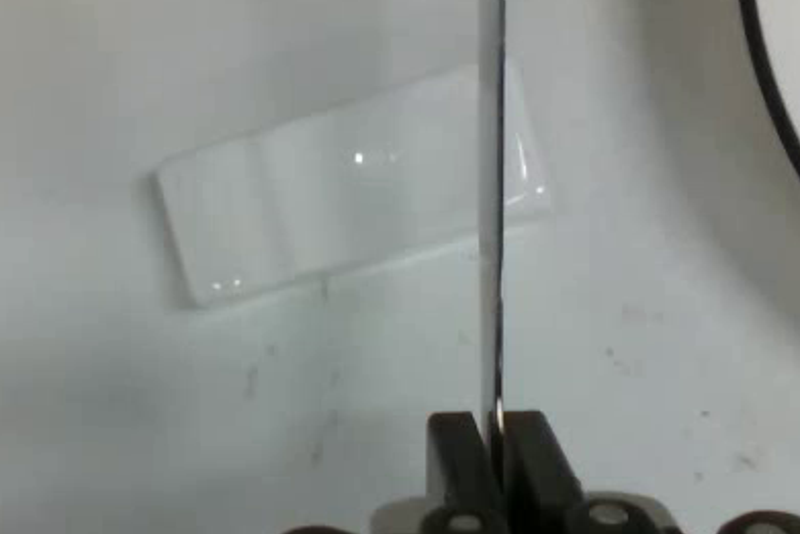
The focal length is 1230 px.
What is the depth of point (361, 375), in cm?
25.8
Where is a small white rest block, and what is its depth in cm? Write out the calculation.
Location: (334, 209)
Edges: (172, 235), (477, 149)
Apparent size = √((477 − 172)² + (235 − 149)²) = 317 px
Physical size ≈ 6.4 cm
Depth = focal length × physical size ÷ apparent size = 1230 × 6.4 ÷ 317 = 24.8 cm
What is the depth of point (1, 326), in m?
0.270
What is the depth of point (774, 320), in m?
0.245
